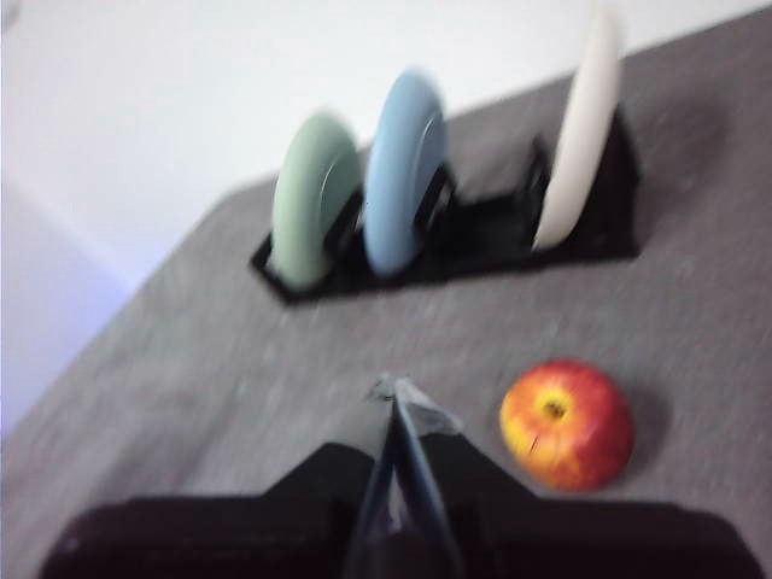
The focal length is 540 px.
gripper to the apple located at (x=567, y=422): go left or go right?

The apple located at (x=567, y=422)? right.

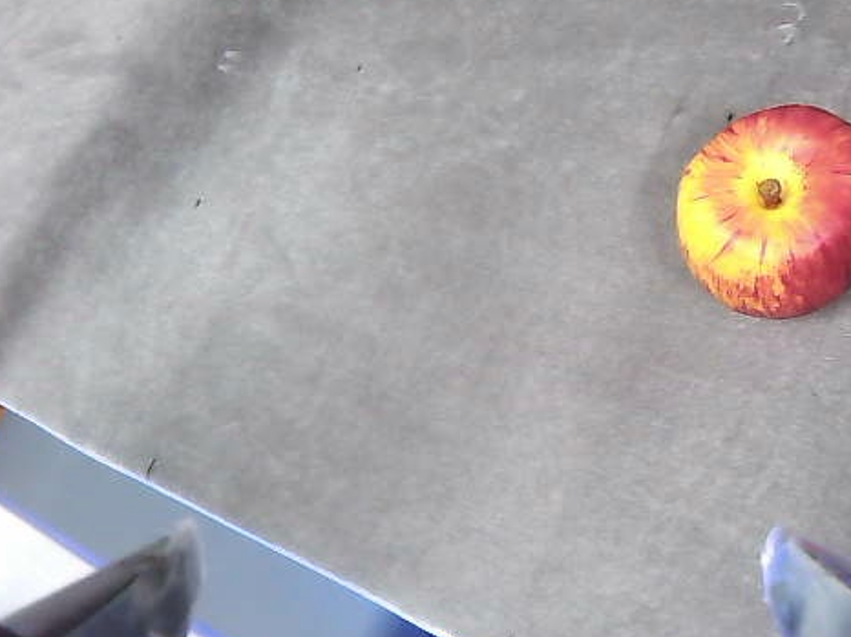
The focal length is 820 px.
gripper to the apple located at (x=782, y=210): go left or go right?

The apple located at (x=782, y=210)? right.

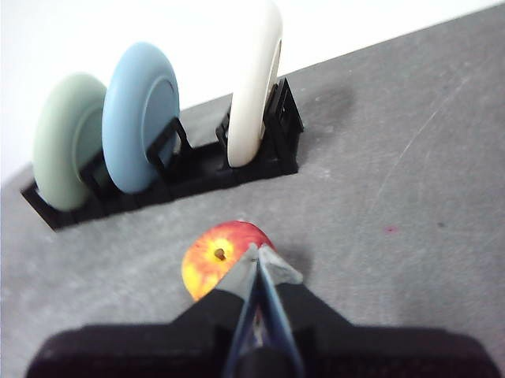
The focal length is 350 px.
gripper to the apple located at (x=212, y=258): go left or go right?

The apple located at (x=212, y=258)? left.

